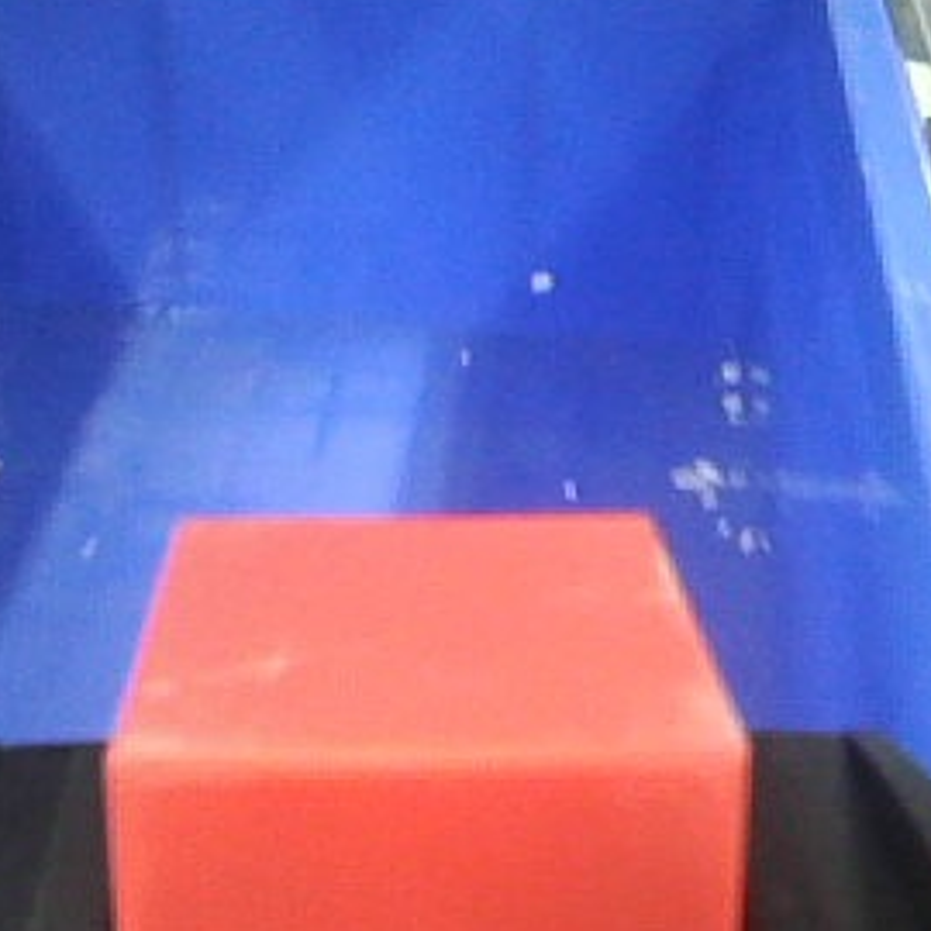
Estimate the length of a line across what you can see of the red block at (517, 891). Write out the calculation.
True size ~ 3.4 cm
Opposite edges: (112, 891), (746, 891)
Size in the image = 746 - 112 = 634 px
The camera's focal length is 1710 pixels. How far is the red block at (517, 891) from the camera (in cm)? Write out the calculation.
Depth = focal length * true size / size in the image = 1710 * 3.4 / 634 = 9.2 cm
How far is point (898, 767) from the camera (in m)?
0.105
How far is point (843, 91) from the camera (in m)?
0.485
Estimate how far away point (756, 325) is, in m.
0.637
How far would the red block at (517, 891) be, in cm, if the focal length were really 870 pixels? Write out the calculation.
Depth = focal length * true size / size in the image = 870 * 3.4 / 634 = 4.7 cm
